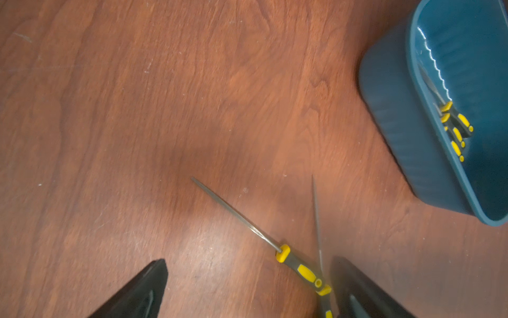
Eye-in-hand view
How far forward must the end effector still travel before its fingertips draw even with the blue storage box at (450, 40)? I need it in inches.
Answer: Approximately 8.4 inches.
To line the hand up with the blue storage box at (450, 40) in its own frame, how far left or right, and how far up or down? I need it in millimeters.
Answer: The alignment correction needed for the blue storage box at (450, 40) in the gripper's frame is 262 millimeters to the right and 116 millimeters up.
